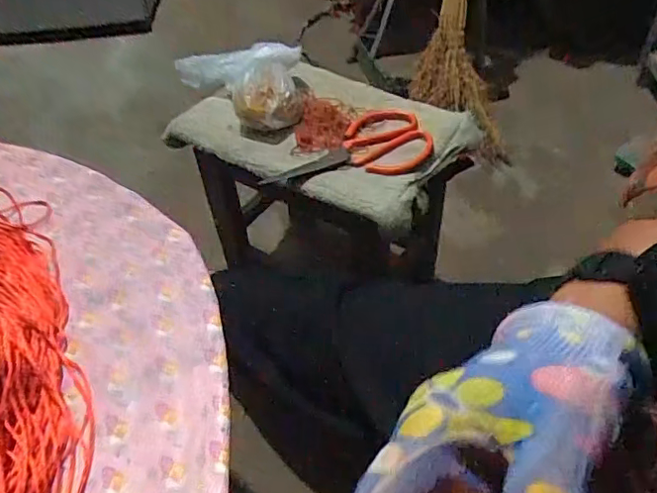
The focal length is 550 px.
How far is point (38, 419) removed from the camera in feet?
1.203

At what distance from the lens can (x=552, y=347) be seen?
0.218m

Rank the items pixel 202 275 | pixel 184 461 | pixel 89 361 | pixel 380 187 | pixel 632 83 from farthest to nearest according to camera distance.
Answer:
1. pixel 632 83
2. pixel 380 187
3. pixel 202 275
4. pixel 89 361
5. pixel 184 461

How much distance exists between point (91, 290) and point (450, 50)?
0.869 meters

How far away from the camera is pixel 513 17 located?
127.3cm

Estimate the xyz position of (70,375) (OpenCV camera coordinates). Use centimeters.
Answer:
(-18.5, 9.3, 39.9)

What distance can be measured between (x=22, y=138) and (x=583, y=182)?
1277 millimetres

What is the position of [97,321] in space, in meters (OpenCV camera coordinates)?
(-0.178, 0.057, 0.427)

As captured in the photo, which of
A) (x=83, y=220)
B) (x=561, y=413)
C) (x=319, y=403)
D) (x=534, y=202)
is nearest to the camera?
(x=561, y=413)

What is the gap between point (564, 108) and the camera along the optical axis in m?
1.245

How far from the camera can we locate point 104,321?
1.400 ft

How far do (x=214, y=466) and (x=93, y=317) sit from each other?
16.1 centimetres

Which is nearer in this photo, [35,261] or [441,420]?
[441,420]

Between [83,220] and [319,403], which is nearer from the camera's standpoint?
[83,220]

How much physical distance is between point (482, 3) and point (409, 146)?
709 millimetres

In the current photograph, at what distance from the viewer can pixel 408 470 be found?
0.191m

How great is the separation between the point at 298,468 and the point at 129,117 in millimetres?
929

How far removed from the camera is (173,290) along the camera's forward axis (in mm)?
437

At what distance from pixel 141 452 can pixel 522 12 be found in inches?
49.77

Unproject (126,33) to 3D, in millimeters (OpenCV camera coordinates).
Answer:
(-550, -579, 1508)

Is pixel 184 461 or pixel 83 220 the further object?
pixel 83 220

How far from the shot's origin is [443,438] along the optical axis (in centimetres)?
19.7

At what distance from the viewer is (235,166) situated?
0.678 metres
